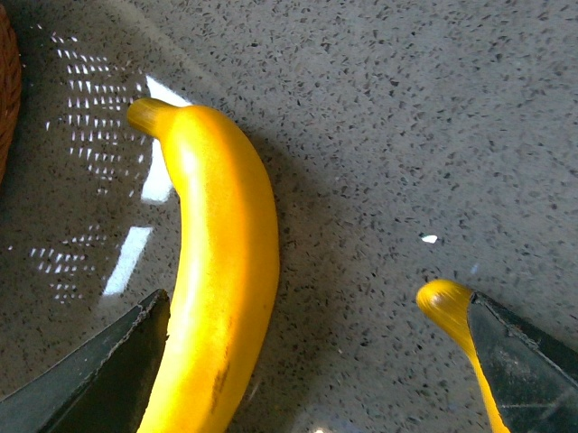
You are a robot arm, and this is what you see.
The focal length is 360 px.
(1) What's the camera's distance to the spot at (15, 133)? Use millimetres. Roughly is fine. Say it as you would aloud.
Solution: Two hundred four millimetres.
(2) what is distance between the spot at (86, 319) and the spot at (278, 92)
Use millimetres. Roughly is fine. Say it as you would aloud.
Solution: One hundred fifty-two millimetres.
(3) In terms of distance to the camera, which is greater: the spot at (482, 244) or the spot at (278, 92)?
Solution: The spot at (278, 92).
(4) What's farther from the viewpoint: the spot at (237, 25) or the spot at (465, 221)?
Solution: The spot at (237, 25).
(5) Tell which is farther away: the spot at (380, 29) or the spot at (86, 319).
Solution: The spot at (86, 319).
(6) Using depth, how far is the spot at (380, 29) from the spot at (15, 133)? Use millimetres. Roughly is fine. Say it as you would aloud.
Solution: Two hundred five millimetres.
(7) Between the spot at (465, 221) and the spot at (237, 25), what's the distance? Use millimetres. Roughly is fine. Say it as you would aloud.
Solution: One hundred thirty-five millimetres.
